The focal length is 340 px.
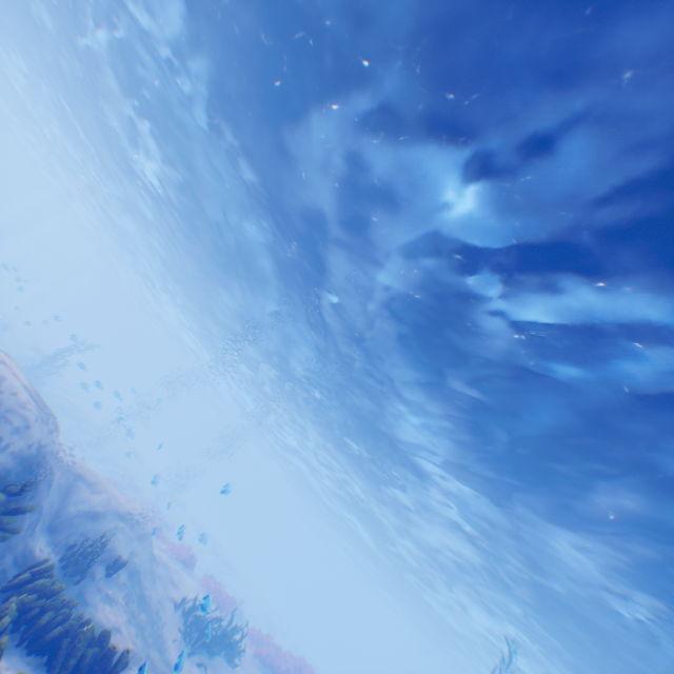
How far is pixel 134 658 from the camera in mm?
7594

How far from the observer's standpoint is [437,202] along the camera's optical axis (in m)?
8.55

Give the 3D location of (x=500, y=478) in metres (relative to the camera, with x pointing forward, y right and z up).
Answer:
(13.44, 6.53, -5.65)

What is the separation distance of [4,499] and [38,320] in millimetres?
57732

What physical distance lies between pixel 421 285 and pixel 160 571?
14244 millimetres

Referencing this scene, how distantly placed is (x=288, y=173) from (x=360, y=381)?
10040 mm

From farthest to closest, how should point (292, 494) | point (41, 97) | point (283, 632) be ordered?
point (292, 494) > point (283, 632) > point (41, 97)

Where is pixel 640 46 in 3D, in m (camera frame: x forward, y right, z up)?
(4.91, 4.43, 4.23)

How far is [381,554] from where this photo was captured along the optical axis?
37.1m

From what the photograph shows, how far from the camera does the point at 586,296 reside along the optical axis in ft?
24.2

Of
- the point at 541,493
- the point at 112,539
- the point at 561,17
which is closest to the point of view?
the point at 561,17

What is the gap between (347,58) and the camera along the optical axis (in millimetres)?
8070

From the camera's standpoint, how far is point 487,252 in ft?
27.5

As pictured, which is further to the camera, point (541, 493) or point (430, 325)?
point (541, 493)

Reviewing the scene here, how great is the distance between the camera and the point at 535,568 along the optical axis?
51.0 ft

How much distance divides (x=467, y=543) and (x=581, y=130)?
20.8m

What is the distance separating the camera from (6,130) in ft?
169

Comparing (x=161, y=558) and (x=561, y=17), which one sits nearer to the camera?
(x=561, y=17)

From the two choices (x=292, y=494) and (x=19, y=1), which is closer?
(x=19, y=1)

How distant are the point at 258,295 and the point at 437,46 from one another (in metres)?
15.2

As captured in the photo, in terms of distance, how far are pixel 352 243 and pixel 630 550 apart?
1339 centimetres

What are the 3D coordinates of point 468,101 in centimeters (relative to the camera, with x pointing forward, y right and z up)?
(683, 266, 477)

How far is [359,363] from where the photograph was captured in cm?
1614
